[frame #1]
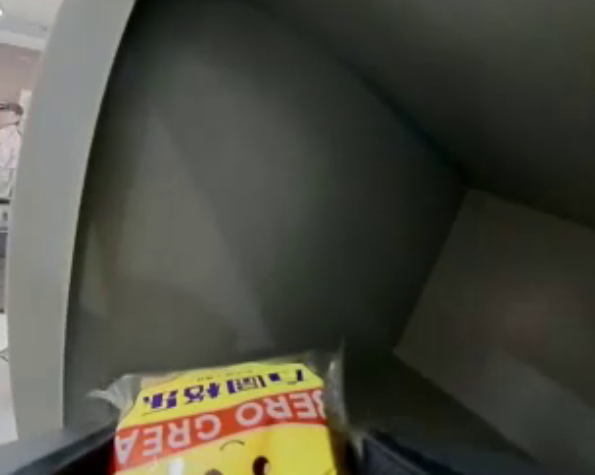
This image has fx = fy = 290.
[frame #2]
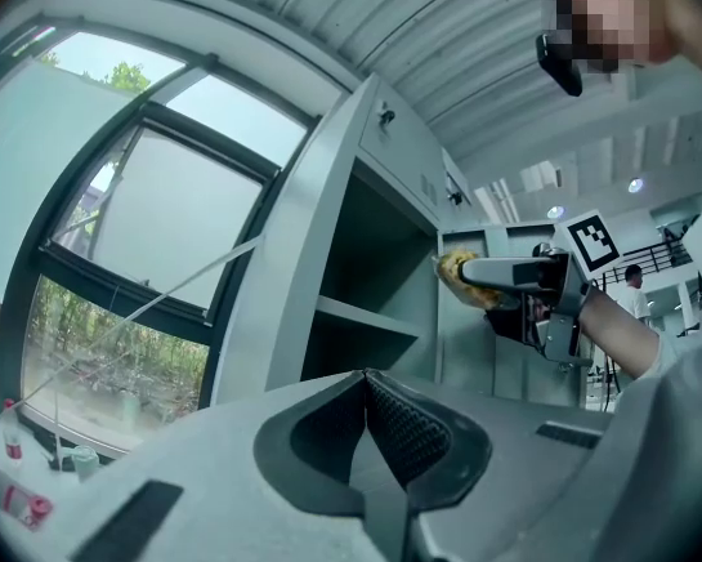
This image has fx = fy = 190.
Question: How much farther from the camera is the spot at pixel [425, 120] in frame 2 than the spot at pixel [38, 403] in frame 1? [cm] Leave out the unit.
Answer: 120.1

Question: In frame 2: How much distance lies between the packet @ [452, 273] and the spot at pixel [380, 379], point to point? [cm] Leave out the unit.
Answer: 14.3

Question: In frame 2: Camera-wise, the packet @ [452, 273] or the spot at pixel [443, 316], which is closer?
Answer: packet @ [452, 273]

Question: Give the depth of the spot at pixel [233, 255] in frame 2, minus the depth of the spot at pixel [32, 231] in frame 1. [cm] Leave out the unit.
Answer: 41.9

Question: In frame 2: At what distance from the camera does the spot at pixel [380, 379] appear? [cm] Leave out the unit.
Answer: 9.5

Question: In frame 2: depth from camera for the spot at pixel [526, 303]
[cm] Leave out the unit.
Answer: 19.4

